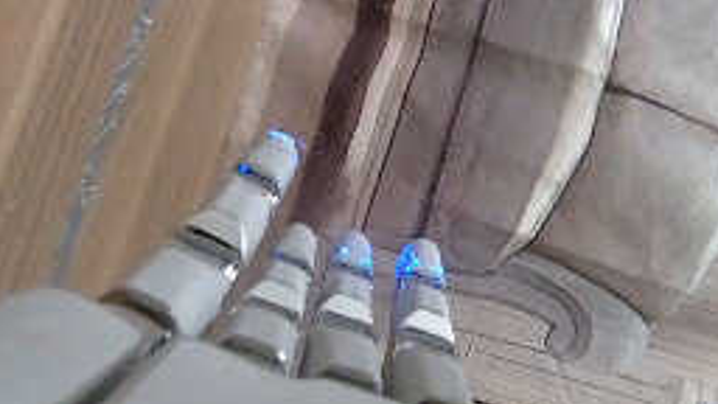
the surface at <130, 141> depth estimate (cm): 36.8
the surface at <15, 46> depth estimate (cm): 23.5
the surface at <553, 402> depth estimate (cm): 59.5
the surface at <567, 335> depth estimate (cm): 59.6
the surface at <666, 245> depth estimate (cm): 54.4
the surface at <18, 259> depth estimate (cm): 28.3
